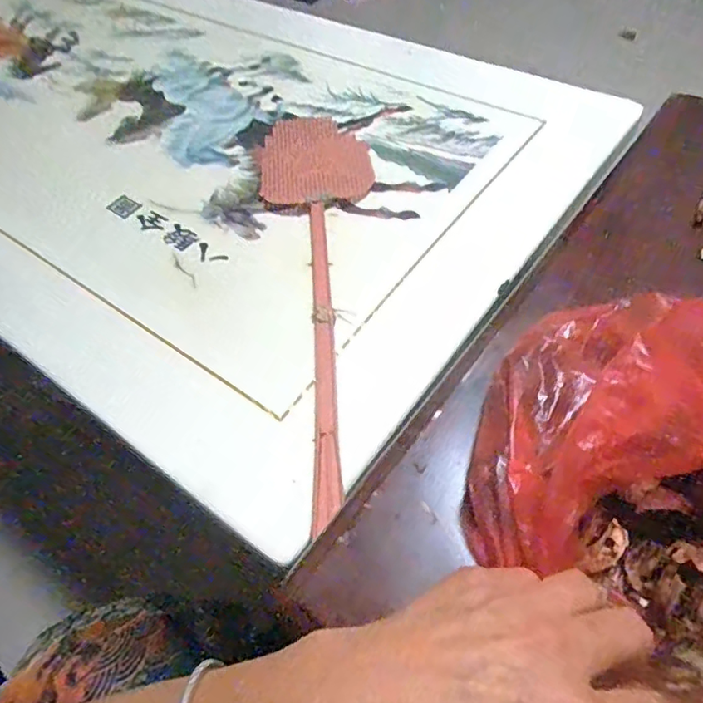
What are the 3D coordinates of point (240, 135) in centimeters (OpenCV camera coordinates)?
(-13.3, -25.9, 66.5)

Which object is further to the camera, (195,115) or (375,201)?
(195,115)

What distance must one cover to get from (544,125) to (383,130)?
182 millimetres

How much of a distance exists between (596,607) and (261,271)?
42.6 centimetres

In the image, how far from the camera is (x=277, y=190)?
58.5cm

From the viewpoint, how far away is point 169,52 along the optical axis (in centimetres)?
78.2

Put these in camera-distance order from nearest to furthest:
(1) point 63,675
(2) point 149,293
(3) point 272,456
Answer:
(1) point 63,675 → (3) point 272,456 → (2) point 149,293

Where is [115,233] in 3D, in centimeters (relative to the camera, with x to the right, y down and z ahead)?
(-20.1, -10.0, 47.4)

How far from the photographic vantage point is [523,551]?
0.28 m

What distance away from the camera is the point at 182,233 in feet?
1.88

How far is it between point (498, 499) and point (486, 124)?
494 millimetres

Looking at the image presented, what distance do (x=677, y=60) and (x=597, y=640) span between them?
1.75 meters

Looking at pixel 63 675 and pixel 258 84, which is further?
pixel 258 84

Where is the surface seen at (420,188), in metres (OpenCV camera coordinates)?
(0.072, -0.172, 0.586)

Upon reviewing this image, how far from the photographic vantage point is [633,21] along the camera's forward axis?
153.7cm

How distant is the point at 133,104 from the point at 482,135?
442mm

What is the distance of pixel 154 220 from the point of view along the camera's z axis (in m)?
0.59

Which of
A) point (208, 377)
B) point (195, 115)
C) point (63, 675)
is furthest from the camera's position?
point (195, 115)

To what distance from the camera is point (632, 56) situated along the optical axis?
1.54 m

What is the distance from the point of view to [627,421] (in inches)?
10.12

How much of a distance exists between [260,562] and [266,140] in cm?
48.3

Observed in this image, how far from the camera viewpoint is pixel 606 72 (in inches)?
62.40

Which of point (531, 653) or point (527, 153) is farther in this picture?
point (527, 153)
